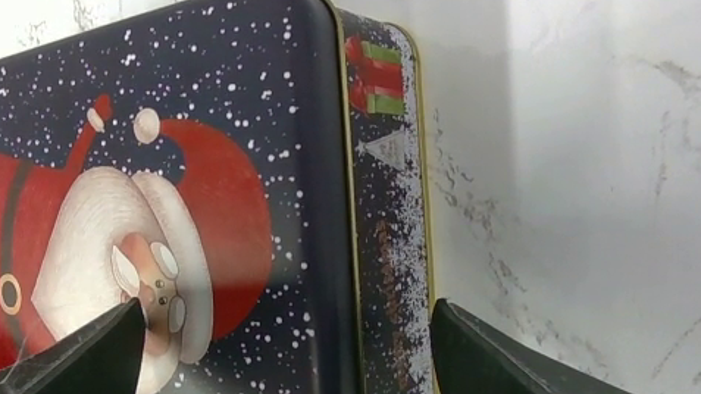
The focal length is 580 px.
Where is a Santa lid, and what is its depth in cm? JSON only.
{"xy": [218, 222], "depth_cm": 13.7}
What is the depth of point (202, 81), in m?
0.136
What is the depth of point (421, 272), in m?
0.159
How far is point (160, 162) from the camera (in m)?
0.145
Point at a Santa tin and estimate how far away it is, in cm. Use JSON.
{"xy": [205, 159], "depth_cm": 13.8}
